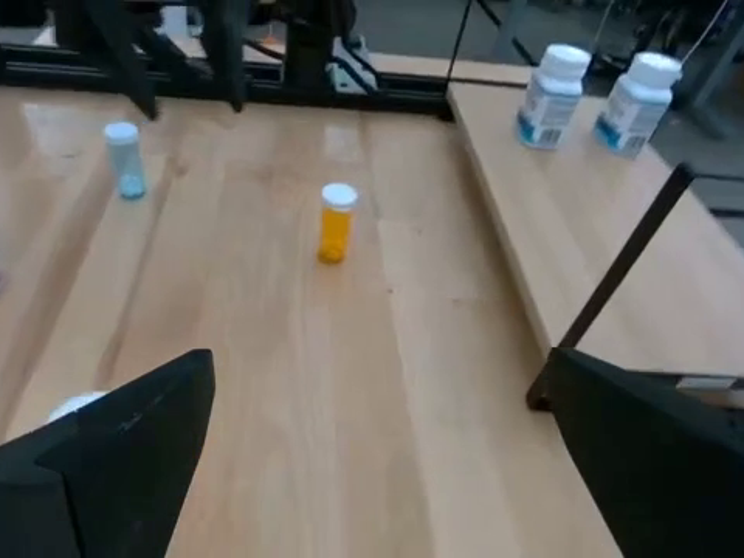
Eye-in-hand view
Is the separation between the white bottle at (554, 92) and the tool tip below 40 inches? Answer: yes
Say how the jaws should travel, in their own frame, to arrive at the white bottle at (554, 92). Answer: 7.4 inches right, then 2.3 inches up, then 14.9 inches forward
